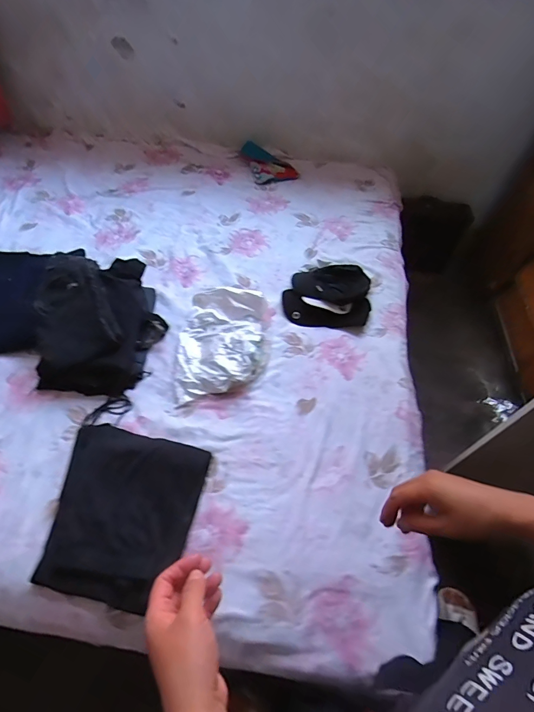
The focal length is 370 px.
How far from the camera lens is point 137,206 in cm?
148.8

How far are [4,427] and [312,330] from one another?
0.877 meters

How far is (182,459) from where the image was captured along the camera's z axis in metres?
0.852

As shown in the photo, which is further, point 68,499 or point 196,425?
point 196,425

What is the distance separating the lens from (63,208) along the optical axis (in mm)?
1452

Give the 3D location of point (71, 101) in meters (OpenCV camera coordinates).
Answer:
(-0.887, -1.154, 1.676)

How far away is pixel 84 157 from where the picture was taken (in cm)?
170.6

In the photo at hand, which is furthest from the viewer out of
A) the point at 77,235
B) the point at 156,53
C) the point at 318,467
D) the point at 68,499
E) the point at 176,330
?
the point at 156,53

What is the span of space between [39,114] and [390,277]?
1.776 meters

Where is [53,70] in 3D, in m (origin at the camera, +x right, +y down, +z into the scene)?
(-0.921, -1.232, 1.599)

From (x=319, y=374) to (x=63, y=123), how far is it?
174.0 cm

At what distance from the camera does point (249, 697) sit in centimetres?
100.5

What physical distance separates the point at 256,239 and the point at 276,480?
3.028 feet

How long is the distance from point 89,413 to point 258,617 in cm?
61.4

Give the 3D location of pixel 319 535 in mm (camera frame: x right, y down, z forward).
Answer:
(115, 394, 814)

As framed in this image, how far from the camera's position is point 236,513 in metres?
0.825

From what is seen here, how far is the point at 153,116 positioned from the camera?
1.707 m

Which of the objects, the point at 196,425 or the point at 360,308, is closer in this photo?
the point at 196,425

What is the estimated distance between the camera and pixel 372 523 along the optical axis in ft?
2.751

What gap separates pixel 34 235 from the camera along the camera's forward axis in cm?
135.4

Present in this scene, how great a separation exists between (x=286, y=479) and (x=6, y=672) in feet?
3.867

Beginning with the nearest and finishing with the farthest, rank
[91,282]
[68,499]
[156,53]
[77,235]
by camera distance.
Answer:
[68,499], [91,282], [77,235], [156,53]

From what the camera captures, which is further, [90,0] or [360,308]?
[90,0]
